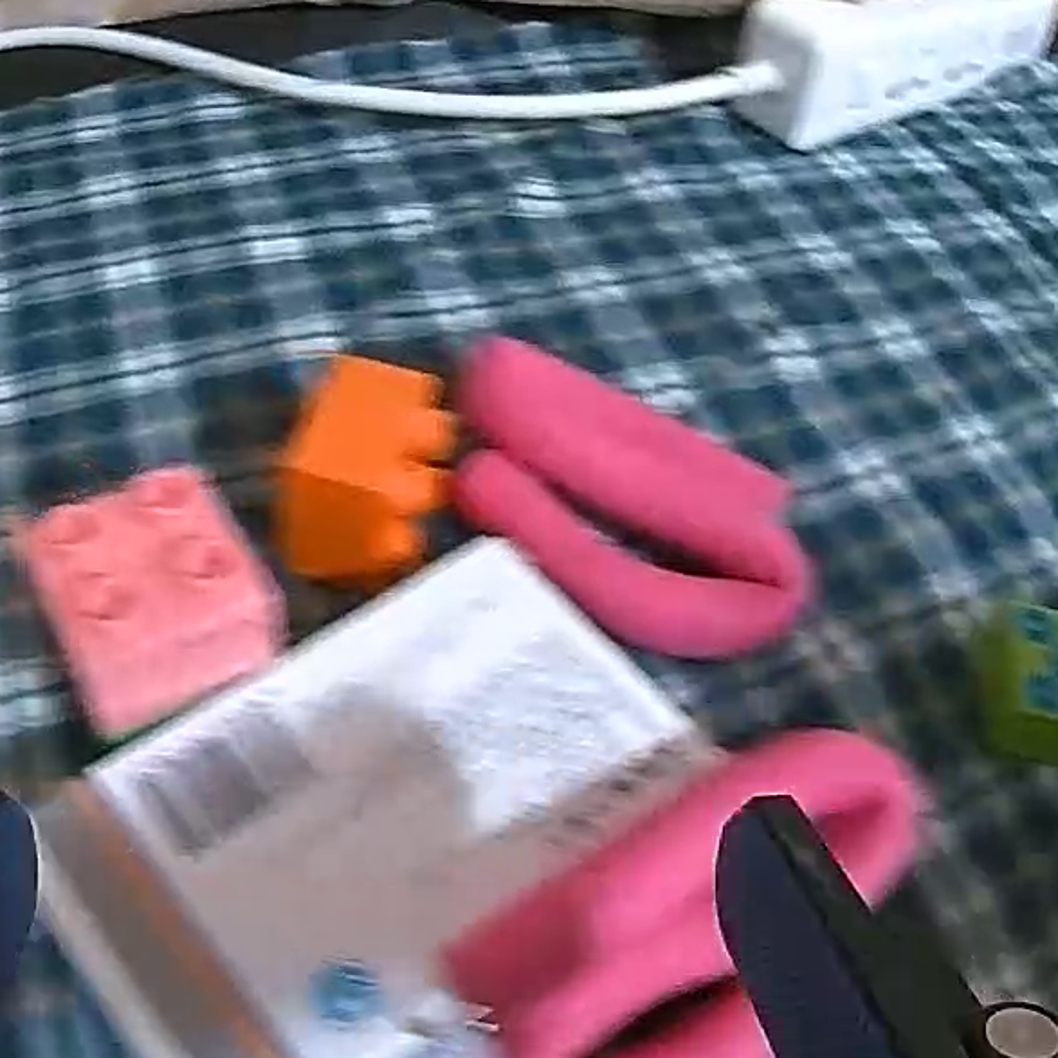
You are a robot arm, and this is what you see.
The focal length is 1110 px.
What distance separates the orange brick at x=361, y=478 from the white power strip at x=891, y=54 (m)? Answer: 0.266 m
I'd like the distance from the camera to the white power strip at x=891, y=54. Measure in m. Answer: 0.325 m
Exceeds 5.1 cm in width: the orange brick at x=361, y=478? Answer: No
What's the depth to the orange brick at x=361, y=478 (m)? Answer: 0.194 m
